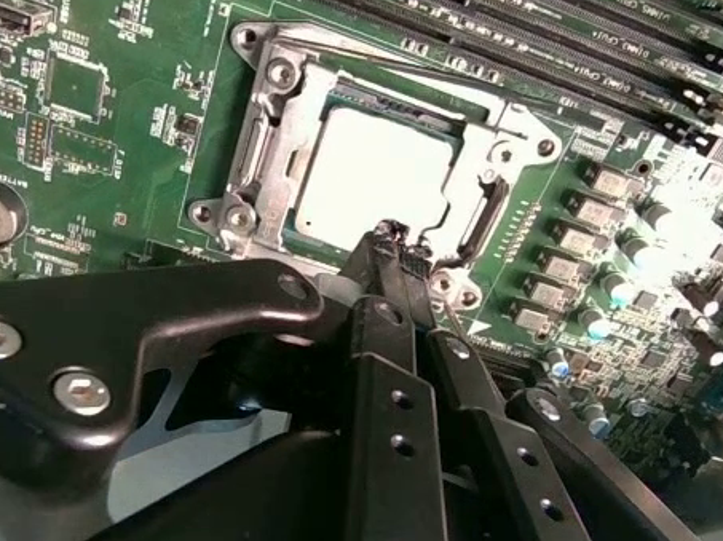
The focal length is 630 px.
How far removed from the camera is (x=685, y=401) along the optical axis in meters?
0.242

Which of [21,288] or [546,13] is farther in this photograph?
[546,13]

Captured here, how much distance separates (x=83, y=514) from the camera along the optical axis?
67 millimetres

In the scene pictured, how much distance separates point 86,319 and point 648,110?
6.72 inches

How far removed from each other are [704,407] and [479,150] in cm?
14.0

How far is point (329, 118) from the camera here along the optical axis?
0.184m

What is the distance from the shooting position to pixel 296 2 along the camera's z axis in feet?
0.580

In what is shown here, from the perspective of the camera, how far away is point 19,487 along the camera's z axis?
0.219 ft

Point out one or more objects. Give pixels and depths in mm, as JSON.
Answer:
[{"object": "cpu", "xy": [377, 179], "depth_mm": 192}]

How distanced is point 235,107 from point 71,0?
0.053 m

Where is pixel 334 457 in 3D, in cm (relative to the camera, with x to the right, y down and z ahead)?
(-0.4, 2.6, 8.5)

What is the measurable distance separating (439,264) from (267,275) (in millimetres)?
107

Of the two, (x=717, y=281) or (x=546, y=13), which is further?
(x=717, y=281)

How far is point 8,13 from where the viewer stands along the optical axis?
0.165m

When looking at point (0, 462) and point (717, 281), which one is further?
point (717, 281)

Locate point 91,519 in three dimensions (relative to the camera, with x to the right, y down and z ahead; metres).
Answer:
(-0.030, 0.027, 0.066)

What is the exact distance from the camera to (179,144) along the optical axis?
0.637 ft

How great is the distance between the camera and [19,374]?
0.068m
